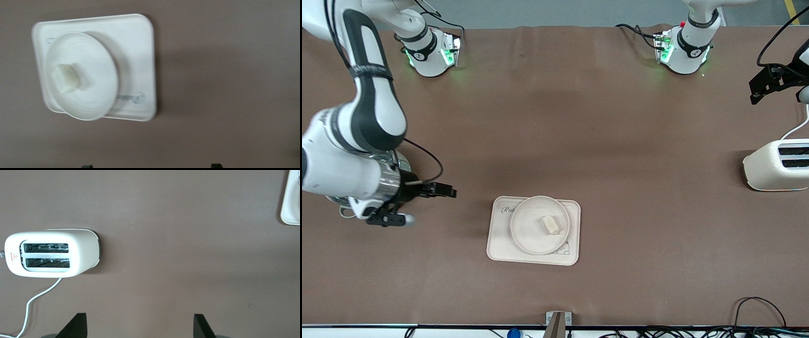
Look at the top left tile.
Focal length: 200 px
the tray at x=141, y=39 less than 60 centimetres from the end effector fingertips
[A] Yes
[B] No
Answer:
A
